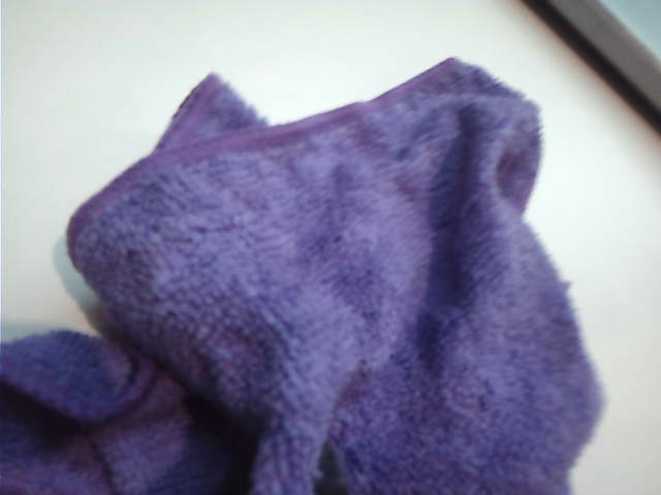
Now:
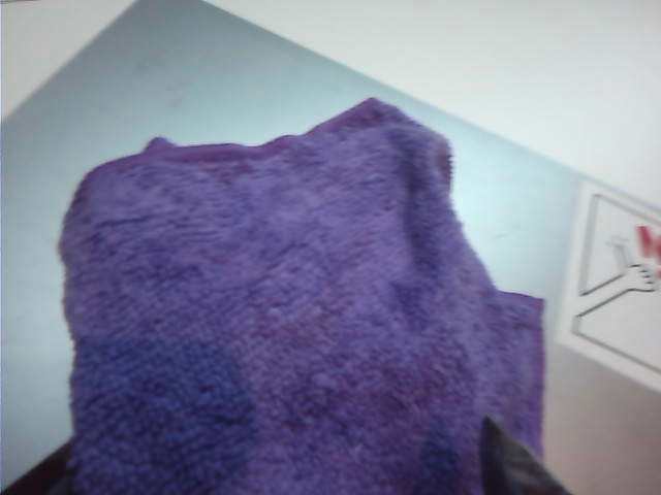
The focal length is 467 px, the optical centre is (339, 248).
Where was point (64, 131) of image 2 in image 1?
out of view
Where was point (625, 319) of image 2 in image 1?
out of view
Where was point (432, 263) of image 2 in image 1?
moved
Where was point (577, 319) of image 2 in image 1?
out of view
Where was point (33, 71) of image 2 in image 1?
out of view
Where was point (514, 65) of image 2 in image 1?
out of view
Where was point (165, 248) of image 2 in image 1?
moved
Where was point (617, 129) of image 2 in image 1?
out of view
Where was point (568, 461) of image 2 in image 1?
out of view
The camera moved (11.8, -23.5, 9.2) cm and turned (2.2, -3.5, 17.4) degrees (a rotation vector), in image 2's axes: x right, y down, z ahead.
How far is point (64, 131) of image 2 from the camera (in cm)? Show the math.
Same point in image 1: out of view, so can't triangulate
Depth by eye ~ 18.4 cm
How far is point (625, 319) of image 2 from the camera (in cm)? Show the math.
Same point in image 1: out of view, so can't triangulate
Depth by eye ~ 18.9 cm
